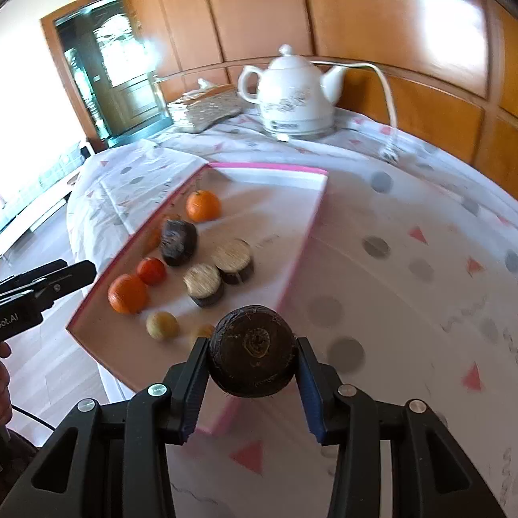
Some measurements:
**Question:** Which way does the dark brown round fruit near <253, 344> need to move relative to the camera to reach the red tomato near <151, 270>, farther or closer? Answer in JSON.
**Answer:** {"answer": "farther"}

**Question:** In terms of the image's left and right, which way does the dark brown round fruit near <253, 344> go to reach the red tomato near <151, 270>? Answer in JSON.
**Answer:** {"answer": "left"}

**Question:** Quick check: is the dark brown round fruit near <253, 344> narrow enough for fingers that open to 0.69 inches? Answer in JSON.
**Answer:** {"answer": false}

**Question:** Tell me whether the dark brown round fruit near <253, 344> has to head closer to the camera or farther from the camera to reach the pink-rimmed tray near <271, 204>. Answer in JSON.
**Answer:** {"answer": "farther"}

**Question:** From what you can see on screen, is the dark brown round fruit near <253, 344> up or down from the pink-rimmed tray near <271, 204>? Answer in JSON.
**Answer:** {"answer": "down"}

